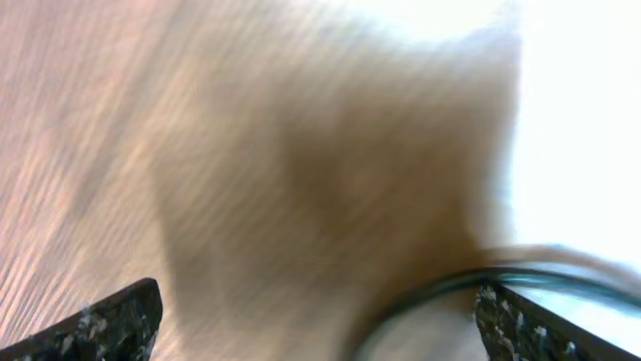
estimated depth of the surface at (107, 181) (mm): 124
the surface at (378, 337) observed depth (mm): 111
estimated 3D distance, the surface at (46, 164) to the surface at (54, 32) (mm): 52
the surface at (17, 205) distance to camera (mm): 141
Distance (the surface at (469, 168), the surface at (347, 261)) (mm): 47
